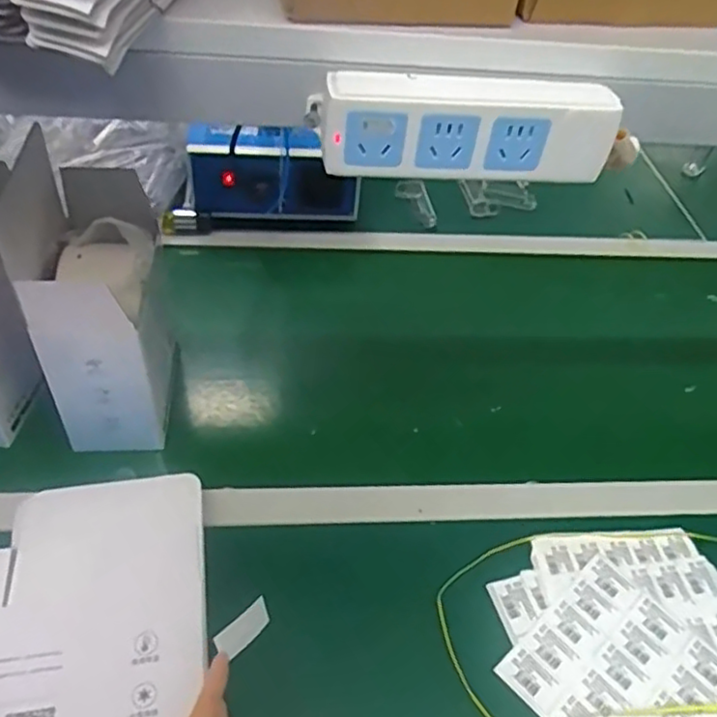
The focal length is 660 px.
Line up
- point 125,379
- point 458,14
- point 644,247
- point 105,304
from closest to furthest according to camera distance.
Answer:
point 458,14, point 105,304, point 125,379, point 644,247

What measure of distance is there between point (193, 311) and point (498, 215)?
0.528 metres

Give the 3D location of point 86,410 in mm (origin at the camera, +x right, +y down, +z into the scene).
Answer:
(-268, 51, 648)

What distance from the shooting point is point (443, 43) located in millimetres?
388

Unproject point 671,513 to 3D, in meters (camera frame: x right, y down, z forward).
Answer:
(0.340, 0.169, 0.716)

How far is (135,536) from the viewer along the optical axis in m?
0.594

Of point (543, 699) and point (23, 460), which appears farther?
point (23, 460)

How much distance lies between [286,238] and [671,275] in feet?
1.967

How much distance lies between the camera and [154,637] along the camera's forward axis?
53.6cm

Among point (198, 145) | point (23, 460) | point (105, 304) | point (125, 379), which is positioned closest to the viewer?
point (105, 304)

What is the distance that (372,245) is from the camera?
100.5 cm

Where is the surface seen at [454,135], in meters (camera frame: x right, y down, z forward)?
(0.055, -0.128, 0.379)

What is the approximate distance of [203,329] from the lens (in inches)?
34.86

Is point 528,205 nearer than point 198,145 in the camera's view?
No

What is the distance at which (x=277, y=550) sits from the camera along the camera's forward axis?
2.028ft

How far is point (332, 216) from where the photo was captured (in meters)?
1.009

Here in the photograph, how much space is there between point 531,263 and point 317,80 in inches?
27.53

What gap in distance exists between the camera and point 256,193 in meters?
0.984

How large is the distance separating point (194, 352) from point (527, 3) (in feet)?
1.986

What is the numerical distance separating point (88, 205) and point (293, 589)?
0.426 meters

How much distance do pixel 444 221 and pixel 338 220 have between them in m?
0.175

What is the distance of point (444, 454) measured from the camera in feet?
2.507

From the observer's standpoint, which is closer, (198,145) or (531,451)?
(531,451)
